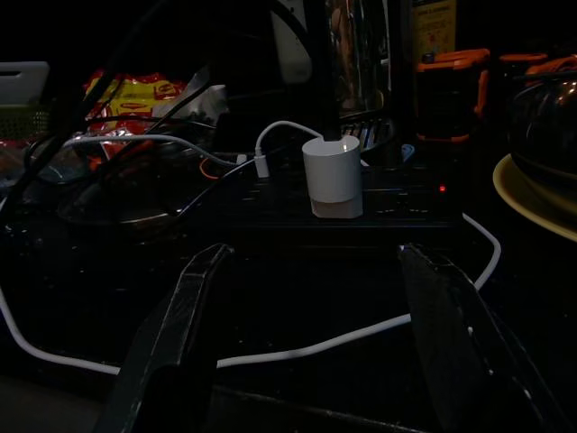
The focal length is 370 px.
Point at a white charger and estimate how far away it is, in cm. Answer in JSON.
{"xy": [333, 178], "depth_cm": 21.6}
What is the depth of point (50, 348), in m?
0.213
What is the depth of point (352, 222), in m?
0.230
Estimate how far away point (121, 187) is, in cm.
39.7
